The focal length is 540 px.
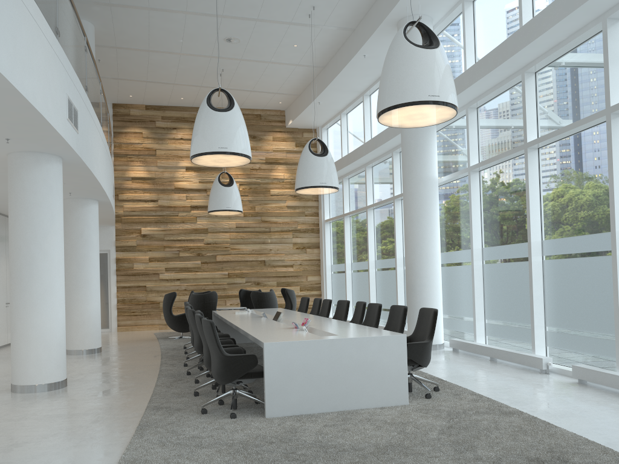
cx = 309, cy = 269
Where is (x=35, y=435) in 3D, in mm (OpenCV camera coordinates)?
(-2477, 1508, 4843)

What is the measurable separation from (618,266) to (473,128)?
4021mm

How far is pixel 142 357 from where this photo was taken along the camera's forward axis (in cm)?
992

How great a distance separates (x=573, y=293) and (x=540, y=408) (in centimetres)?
233

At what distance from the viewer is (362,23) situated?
1110cm

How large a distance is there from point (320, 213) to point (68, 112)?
10.8 m

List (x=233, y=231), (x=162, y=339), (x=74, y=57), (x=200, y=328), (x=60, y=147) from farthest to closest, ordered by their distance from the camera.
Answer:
(x=233, y=231) > (x=162, y=339) > (x=74, y=57) > (x=60, y=147) > (x=200, y=328)

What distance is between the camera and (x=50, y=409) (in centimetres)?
586

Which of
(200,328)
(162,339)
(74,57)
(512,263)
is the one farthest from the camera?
(162,339)

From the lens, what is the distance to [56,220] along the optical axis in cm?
710

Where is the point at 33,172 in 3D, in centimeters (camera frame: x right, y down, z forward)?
(-356, -125, 691)

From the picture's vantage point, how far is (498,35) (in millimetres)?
8555

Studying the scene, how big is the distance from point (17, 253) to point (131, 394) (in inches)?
93.4

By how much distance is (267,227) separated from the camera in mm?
16618

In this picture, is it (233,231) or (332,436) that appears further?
(233,231)

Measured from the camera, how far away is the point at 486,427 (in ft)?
15.2

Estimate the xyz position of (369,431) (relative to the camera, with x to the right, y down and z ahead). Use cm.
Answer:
(52, 140, 461)

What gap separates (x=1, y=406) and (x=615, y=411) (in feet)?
21.3

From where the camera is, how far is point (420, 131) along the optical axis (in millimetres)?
9778

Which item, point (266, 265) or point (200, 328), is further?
point (266, 265)

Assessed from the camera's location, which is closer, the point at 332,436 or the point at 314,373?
the point at 332,436

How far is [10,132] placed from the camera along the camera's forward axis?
6.05m

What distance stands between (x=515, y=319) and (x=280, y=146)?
1051 centimetres
